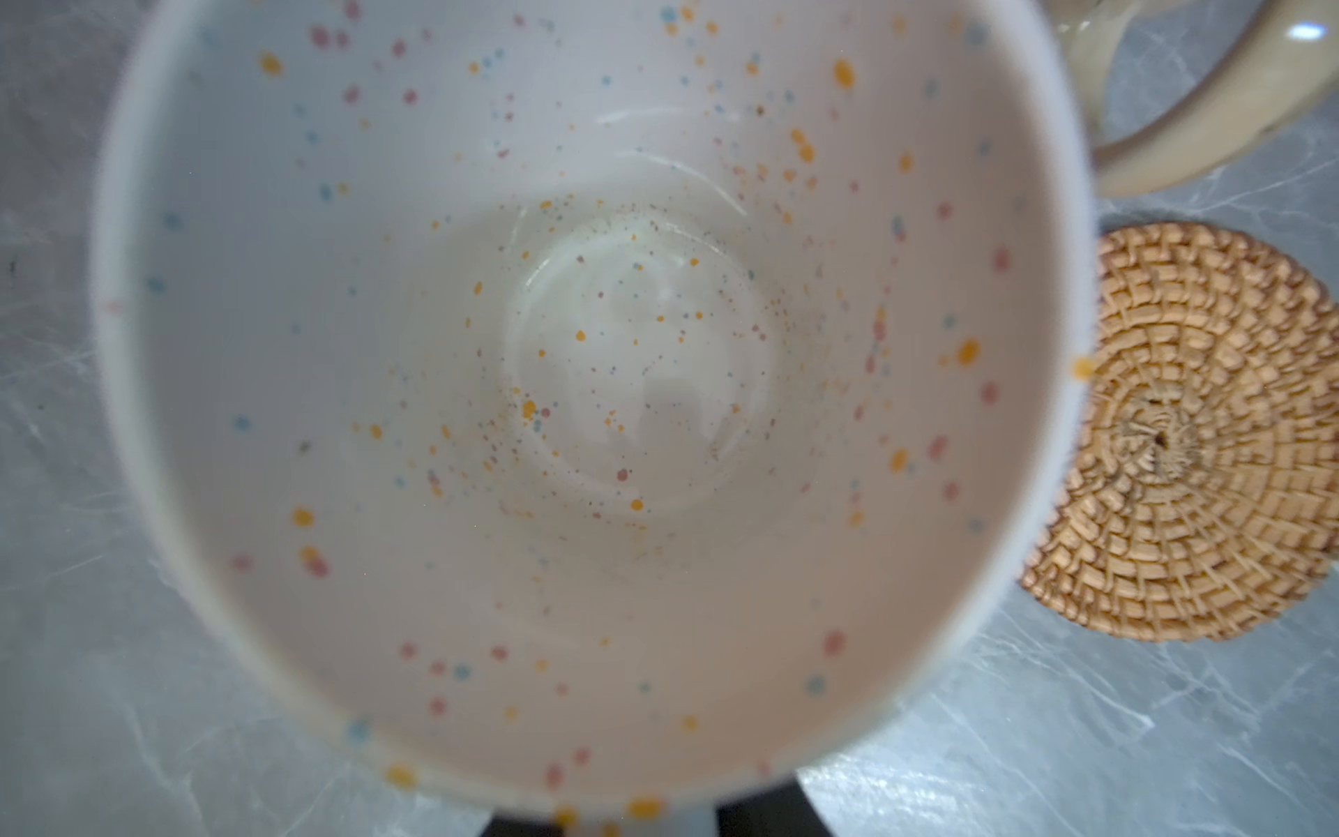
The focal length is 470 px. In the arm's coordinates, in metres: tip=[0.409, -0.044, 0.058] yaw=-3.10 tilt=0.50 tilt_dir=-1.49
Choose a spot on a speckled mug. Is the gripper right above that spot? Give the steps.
Speckled mug: at (579, 399)
Where the gripper would land: (658, 599)
Offset right in the image ≈ -0.021 m
Offset up in the image ≈ 0.054 m
Image right, in the arm's axes = (cos(yaw), sin(yaw)) = (cos(-3.10), sin(-3.10)) = (-0.999, -0.042)
Image up, in the arm's axes = (-sin(yaw), cos(yaw)) = (0.042, -0.999)
Move = offset right · image right + offset up · image up = -0.021 · (-0.999, -0.042) + 0.054 · (0.042, -0.999) = (0.023, -0.053) m
New position = tip + move = (0.409, -0.044) + (0.023, -0.053) = (0.432, -0.097) m
Length of the move = √(0.023² + (-0.053)²) = 0.058 m
Lined up (within 0.02 m)? 0.058 ≥ 0.02, so no
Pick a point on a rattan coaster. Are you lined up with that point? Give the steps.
Rattan coaster: at (1195, 449)
Where the gripper would land: (658, 599)
Offset right in the image ≈ 0.147 m
Offset up in the image ≈ 0.041 m
Image right, in the arm's axes = (cos(yaw), sin(yaw)) = (cos(-3.10), sin(-3.10)) = (-0.999, -0.042)
Image up, in the arm's axes = (-sin(yaw), cos(yaw)) = (0.042, -0.999)
Move = offset right · image right + offset up · image up = 0.147 · (-0.999, -0.042) + 0.041 · (0.042, -0.999) = (-0.145, -0.047) m
New position = tip + move = (0.409, -0.044) + (-0.145, -0.047) = (0.264, -0.091) m
Length of the move = √((-0.145)² + (-0.047)²) = 0.152 m
Lined up (within 0.02 m)? 0.152 ≥ 0.02, so no
